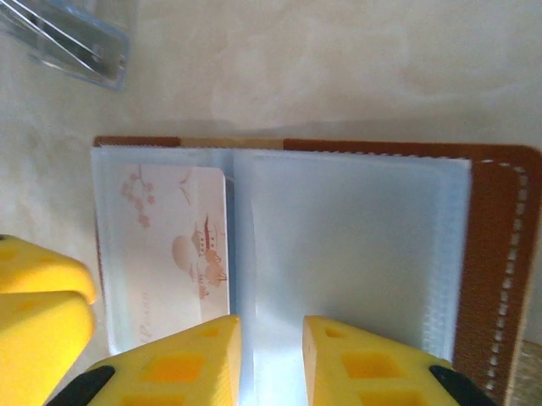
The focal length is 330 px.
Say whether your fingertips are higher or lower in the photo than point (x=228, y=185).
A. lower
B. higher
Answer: A
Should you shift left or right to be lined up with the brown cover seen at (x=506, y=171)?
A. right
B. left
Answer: A
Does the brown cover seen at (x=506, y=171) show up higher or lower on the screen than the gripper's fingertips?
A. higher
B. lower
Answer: A
